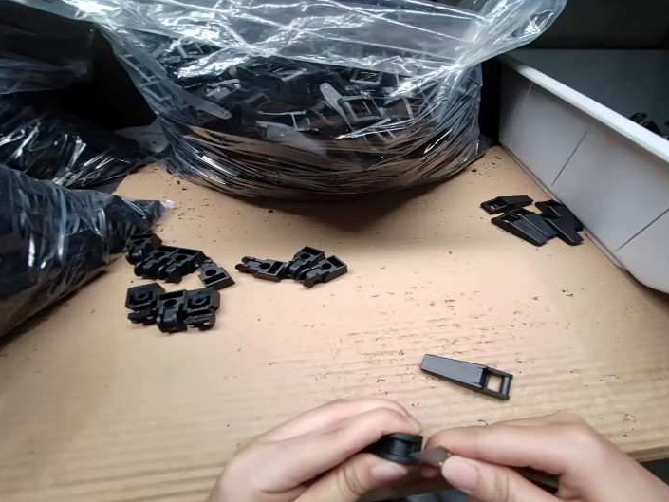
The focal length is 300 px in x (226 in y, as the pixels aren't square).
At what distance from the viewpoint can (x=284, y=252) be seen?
27.3cm

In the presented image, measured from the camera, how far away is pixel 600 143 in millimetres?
228

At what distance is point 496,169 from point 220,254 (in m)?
0.34

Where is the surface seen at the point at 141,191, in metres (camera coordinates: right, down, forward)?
(-0.203, -0.084, 0.376)

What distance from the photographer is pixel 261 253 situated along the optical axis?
0.908 ft

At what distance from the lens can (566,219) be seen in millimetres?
263

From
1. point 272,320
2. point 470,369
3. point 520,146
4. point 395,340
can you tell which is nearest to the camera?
point 470,369

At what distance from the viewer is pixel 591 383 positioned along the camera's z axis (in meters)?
0.16

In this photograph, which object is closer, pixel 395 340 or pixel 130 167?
pixel 395 340

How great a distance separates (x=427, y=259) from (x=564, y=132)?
216 mm

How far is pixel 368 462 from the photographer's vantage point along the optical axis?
114 mm

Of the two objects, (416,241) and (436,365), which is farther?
(416,241)

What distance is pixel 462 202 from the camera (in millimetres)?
310

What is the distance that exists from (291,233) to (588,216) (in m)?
0.28

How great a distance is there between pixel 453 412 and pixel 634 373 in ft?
0.41

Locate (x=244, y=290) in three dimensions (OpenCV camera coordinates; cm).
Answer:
(-7.0, 4.2, 25.4)

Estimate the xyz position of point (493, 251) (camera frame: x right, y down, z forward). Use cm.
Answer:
(14.3, 0.1, 25.2)

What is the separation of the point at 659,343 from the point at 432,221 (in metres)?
0.22

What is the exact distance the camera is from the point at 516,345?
185 millimetres

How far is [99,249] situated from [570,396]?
14.41 inches

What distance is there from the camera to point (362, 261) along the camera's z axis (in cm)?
26.2

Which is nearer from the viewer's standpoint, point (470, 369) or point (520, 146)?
point (470, 369)

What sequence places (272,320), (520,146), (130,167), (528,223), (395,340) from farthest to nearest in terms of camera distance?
(130,167)
(520,146)
(528,223)
(272,320)
(395,340)
